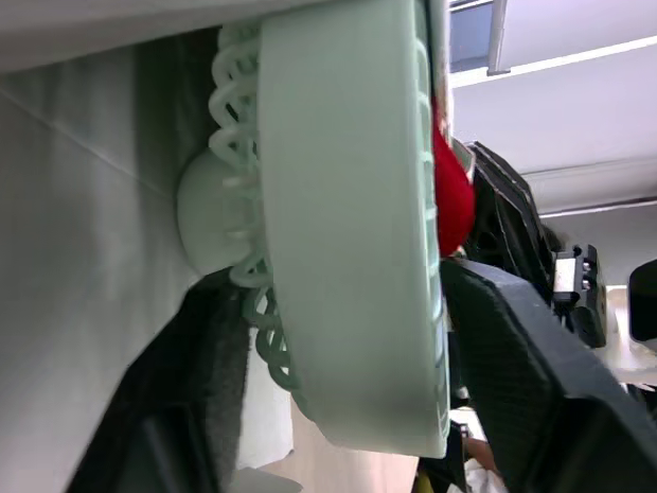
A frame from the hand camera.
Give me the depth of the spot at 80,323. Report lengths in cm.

9.6cm

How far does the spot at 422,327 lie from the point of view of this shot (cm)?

6.9cm

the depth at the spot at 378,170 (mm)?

66mm

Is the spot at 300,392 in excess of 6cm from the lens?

yes

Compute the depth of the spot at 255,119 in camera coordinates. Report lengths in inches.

3.0in

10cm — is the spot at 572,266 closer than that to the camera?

no

